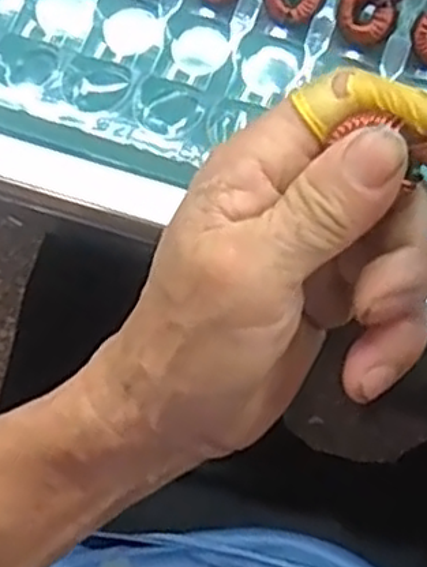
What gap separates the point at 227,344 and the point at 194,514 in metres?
0.28

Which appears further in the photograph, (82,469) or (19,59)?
(19,59)

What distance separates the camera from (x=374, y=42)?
352 millimetres

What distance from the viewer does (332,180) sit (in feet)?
0.72

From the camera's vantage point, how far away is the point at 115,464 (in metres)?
0.26

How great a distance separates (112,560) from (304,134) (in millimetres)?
261

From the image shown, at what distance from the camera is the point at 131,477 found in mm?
267

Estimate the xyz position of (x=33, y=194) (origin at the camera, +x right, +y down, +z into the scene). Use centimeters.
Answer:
(-8.1, -4.1, 37.8)

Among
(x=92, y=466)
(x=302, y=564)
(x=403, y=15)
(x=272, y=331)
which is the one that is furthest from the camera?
(x=302, y=564)

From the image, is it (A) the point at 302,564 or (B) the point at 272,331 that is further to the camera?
(A) the point at 302,564

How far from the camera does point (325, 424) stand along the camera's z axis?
104.9cm

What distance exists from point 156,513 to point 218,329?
0.901 feet

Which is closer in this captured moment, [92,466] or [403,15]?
[92,466]

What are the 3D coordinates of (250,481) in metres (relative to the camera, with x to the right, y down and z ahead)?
(0.021, 0.112, 0.495)

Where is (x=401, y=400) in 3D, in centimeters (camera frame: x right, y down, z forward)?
(22.3, 13.6, 100.9)

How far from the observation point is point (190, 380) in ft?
0.76

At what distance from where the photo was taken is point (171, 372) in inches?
9.14

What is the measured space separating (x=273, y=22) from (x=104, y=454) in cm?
20.2

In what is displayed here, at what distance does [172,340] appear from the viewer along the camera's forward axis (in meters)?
0.23

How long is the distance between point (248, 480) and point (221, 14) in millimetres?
267

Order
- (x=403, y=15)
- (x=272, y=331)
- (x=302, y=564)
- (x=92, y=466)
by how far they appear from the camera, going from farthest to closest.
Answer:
(x=302, y=564) → (x=403, y=15) → (x=92, y=466) → (x=272, y=331)

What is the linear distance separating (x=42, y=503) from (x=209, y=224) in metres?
0.11

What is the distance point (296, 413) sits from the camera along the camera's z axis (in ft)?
3.47
